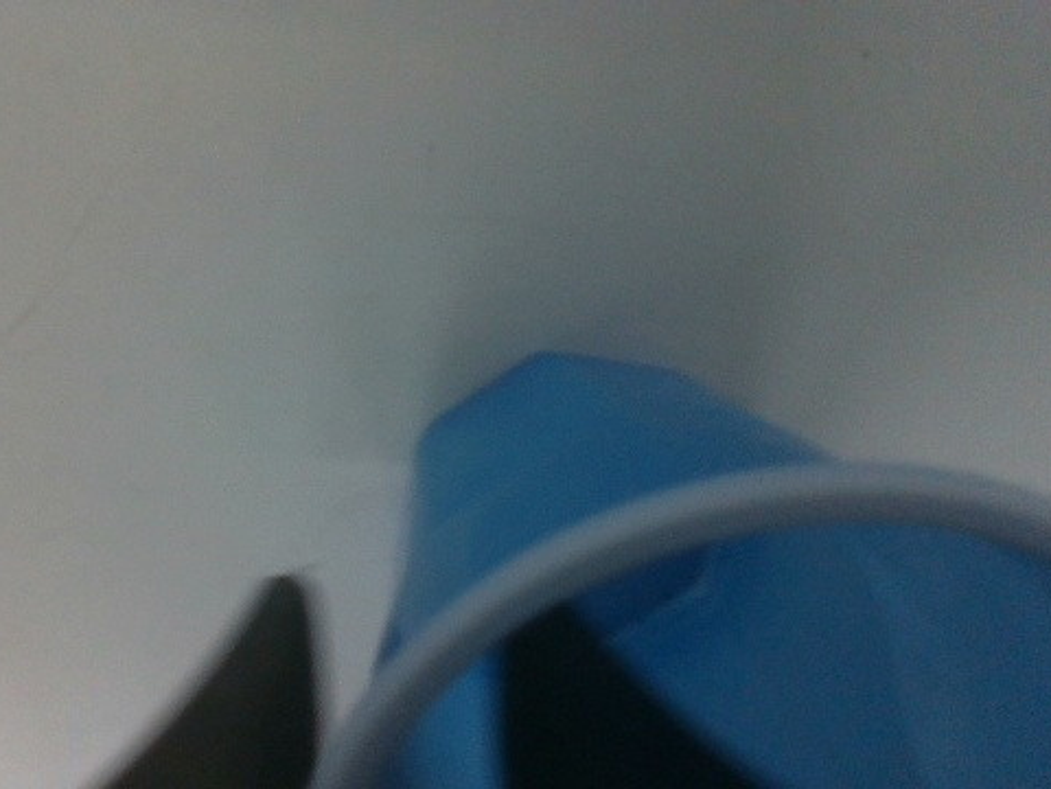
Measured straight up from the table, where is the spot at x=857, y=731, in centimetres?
0.0
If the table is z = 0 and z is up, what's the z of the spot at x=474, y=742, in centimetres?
2.0
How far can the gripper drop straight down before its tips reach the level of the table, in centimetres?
3.3
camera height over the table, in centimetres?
13.6
